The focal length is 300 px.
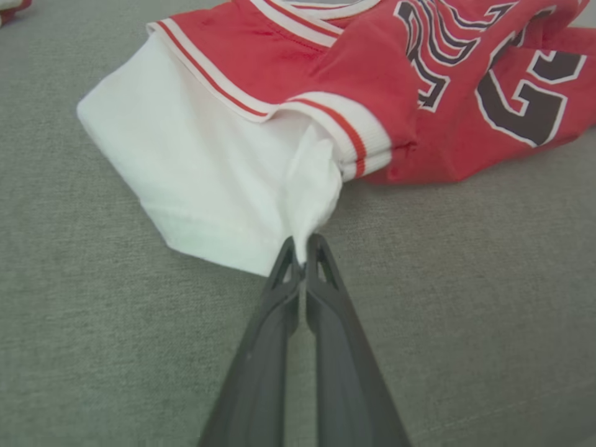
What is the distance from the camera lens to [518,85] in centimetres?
17.6

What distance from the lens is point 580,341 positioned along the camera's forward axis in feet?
0.439

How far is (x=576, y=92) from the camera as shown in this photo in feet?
0.563

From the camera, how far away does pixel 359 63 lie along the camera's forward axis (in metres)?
0.134

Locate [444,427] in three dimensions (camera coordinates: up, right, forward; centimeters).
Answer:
(-8.0, 5.8, 11.1)

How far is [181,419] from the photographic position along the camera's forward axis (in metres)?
0.101

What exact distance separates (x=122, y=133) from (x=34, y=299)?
0.251 feet

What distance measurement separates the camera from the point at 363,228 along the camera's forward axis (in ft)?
0.473

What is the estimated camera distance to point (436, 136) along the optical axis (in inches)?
5.90

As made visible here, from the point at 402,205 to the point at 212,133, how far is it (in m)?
0.101

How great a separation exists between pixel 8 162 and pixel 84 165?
0.037 m

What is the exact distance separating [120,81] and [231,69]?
0.199ft

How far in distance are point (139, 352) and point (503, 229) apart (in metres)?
0.182

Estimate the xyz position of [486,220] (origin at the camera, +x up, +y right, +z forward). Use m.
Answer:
(0.001, 0.101, 0.157)

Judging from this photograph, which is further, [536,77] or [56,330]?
[536,77]

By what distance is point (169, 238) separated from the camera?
12.3cm

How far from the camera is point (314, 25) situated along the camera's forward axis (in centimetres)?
20.5

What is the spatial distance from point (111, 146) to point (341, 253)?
11.1 cm

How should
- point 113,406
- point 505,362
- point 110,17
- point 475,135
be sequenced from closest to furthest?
point 113,406 → point 505,362 → point 475,135 → point 110,17

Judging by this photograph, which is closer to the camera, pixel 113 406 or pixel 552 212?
pixel 113 406

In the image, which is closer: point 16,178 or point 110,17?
point 16,178

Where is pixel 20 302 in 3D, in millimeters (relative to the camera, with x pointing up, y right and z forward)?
(-31, -108, 112)

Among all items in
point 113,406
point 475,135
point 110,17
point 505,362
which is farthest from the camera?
point 110,17
